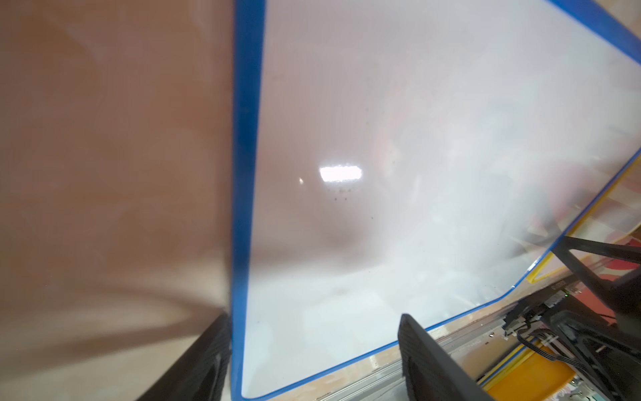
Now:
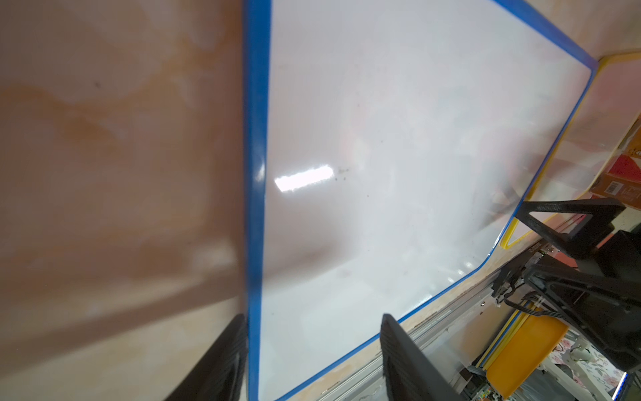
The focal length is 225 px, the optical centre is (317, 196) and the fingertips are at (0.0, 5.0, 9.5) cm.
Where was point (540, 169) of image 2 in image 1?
[589, 206]
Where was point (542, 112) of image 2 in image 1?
[610, 147]
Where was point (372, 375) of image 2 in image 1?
[363, 390]
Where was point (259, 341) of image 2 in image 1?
[244, 339]
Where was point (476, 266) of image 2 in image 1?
[496, 297]
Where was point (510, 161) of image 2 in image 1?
[557, 193]
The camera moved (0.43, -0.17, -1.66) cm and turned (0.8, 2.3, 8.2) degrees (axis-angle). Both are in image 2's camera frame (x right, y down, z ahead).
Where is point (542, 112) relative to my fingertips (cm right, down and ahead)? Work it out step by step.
In image 1: (610, 147)
Lens distortion: small
With the camera's turn undone = (610, 147) rotated by (-0.8, -2.3, -8.2) degrees = (577, 114)
Parallax in x = 577 - 542 = 35 px
Pixels from centre = 577 - 317 = 260 px
Depth = (focal length * move right - pixels from centre * move ahead) / parallax = (225 * 0.43 - 260 * (-1.66)) / 35 = (96.75 - (-431.6)) / 35 = 528.35 / 35 = 15.1 cm
Right of the camera: about 15.2 cm
Down from the camera: about -5.3 cm
From the fingertips = (right, down, depth) - fingertips = (15.2, -5.3, 15.1) - (0.0, 5.0, 9.5) = (15.2, -10.3, 5.6) cm
If I closed now, would that point be between the fingertips? no
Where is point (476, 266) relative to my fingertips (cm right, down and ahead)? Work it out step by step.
In image 1: (496, 297)
Lens distortion: small, but non-square pixels can throw off triangulation
Depth by eye: about 27.3 cm
Right of the camera: about 19.5 cm
Down from the camera: about 8.0 cm
From the fingertips = (right, down, depth) - fingertips = (19.5, 8.0, 27.3) - (0.0, 5.0, 9.5) = (19.5, 3.0, 17.8) cm
If I closed now, would that point be between the fingertips? no
